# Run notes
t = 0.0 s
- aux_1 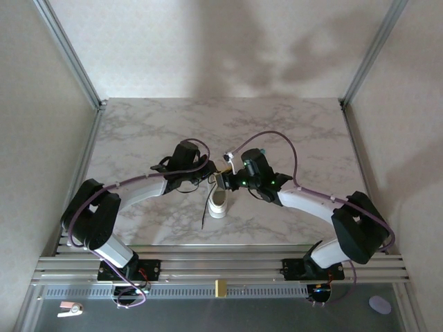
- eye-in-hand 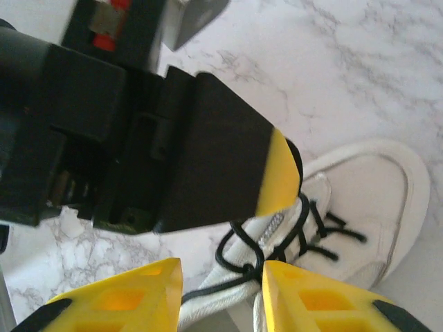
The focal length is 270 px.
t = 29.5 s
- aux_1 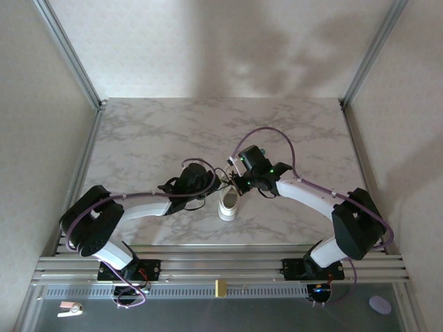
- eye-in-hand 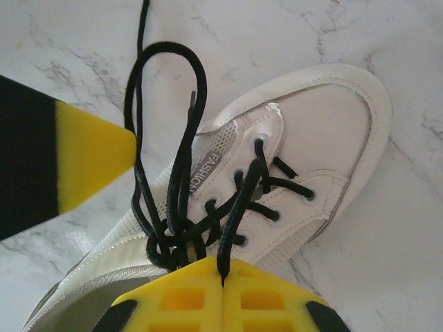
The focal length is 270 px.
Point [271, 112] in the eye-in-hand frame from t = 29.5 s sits 143mm from the camera.
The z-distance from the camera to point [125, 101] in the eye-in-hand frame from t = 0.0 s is 70mm.
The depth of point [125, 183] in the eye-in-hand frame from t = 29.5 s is 192mm.
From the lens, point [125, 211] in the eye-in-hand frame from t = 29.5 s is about 189mm away.
